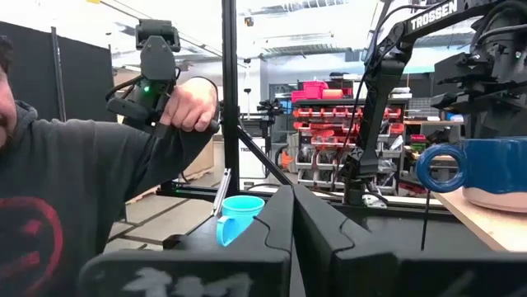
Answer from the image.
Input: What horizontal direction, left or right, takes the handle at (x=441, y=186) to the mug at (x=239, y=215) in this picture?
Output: left
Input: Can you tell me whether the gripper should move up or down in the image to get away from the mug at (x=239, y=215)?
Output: up
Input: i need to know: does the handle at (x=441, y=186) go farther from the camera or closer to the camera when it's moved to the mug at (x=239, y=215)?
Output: farther
